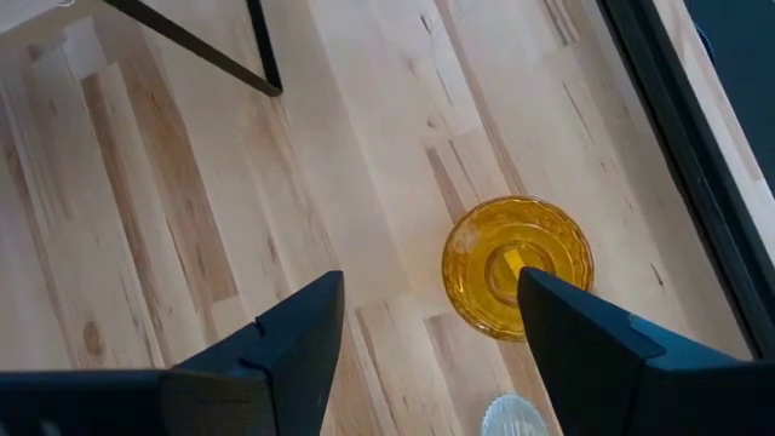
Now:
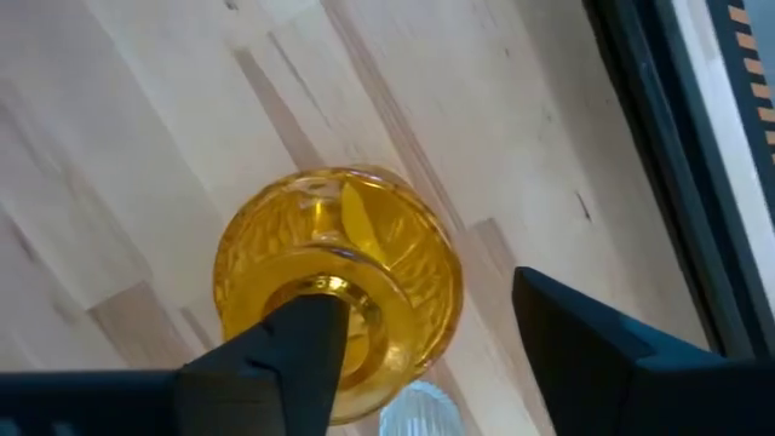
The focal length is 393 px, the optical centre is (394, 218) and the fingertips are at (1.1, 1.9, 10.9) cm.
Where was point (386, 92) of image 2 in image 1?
[518, 180]
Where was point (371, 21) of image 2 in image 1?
[513, 138]
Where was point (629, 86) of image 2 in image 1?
[689, 192]
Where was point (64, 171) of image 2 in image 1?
[308, 208]
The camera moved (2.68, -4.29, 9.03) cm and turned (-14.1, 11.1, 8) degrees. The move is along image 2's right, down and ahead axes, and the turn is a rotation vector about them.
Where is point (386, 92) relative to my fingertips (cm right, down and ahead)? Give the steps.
In image 1: (518, 180)
Lens distortion: small
With the camera's turn undone = (518, 180) rotated by (14.1, -11.1, -8) degrees = (430, 69)
Shift in x = 430 - 386 = 44 px
Pixels from centre = 430 - 394 = 36 px
Depth = (focal length * move right - pixels from centre * move ahead) / shift = (393 * 2.68 - 36 * 9.03) / 44 = (1053.24 - 325.08) / 44 = 728.16 / 44 = 16.5 cm
Right of the camera = (x - centre x) * depth / focal length = (386 - 394) * 16.5 / 393 = -0.3 cm
Down from the camera = (y - centre y) * depth / focal length = (92 - 218) * 16.5 / 393 = -5.3 cm
From the fingertips = (right, down, depth) - fingertips = (-0.3, -5.3, 16.5) - (1.1, 1.9, 10.9) = (-1.4, -7.2, 5.6) cm
Would the fingertips close on that exact spot? no
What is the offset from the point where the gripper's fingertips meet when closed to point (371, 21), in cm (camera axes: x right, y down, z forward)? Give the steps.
In image 1: (513, 138)
Lens distortion: small
With the camera's turn undone = (513, 138) rotated by (14.1, -11.1, -8) degrees = (421, 23)
Shift in x = 421 - 371 = 50 px
Pixels from centre = 421 - 394 = 27 px
Depth = (focal length * move right - pixels from centre * move ahead) / shift = (393 * 2.68 - 27 * 9.03) / 50 = (1053.24 - 243.81) / 50 = 809.43 / 50 = 16.2 cm
Right of the camera = (x - centre x) * depth / focal length = (371 - 394) * 16.2 / 393 = -0.9 cm
Down from the camera = (y - centre y) * depth / focal length = (21 - 218) * 16.2 / 393 = -8.1 cm
From the fingertips = (right, down, depth) - fingertips = (-0.9, -8.1, 16.2) - (1.1, 1.9, 10.9) = (-2.0, -10.0, 5.3) cm
Would the fingertips close on that exact spot? no
